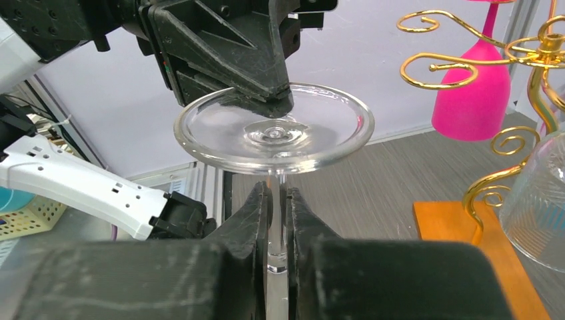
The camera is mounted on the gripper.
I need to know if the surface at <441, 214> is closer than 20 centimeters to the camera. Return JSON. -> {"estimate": false}
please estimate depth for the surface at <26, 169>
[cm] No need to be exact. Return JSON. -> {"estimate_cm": 35}
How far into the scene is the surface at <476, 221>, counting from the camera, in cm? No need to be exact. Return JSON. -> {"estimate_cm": 37}
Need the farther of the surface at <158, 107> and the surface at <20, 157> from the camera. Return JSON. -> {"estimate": "surface at <158, 107>"}
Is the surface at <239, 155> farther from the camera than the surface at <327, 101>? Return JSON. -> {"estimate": false}
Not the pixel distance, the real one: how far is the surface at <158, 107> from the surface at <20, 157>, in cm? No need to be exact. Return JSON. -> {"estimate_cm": 31}
